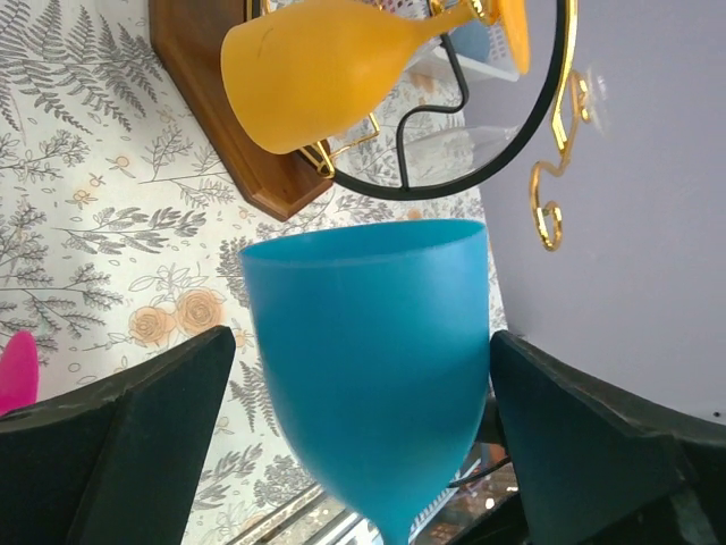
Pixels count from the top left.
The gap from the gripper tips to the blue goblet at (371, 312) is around 41 millimetres.
